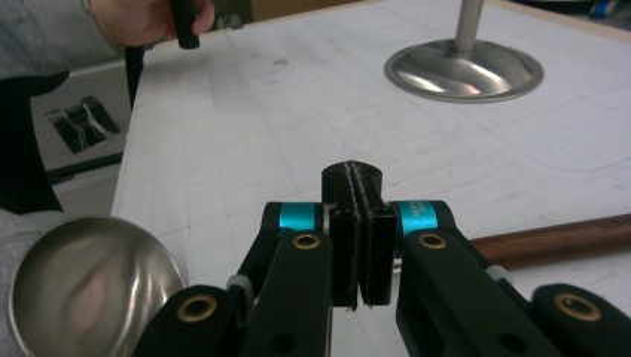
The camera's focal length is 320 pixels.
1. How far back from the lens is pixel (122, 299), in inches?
I'd say 5.9 inches.
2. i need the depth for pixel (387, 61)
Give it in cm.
The depth is 35.0 centimeters.
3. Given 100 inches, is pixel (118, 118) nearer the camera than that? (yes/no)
yes
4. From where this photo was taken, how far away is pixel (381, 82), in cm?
Looks like 32.2 centimeters.
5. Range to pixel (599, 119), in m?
It's about 0.238 meters away.
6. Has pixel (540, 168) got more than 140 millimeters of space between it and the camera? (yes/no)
yes
